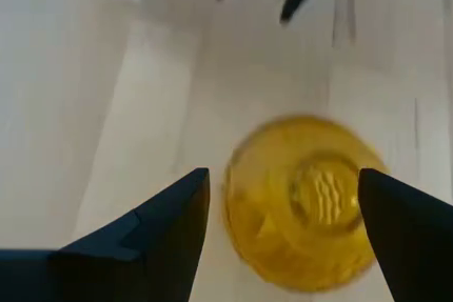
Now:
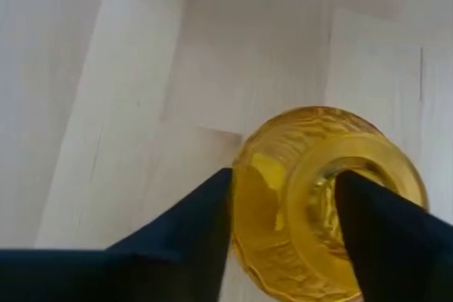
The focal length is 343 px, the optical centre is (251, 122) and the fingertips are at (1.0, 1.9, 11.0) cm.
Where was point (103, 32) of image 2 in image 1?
[121, 93]
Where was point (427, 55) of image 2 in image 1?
[420, 106]
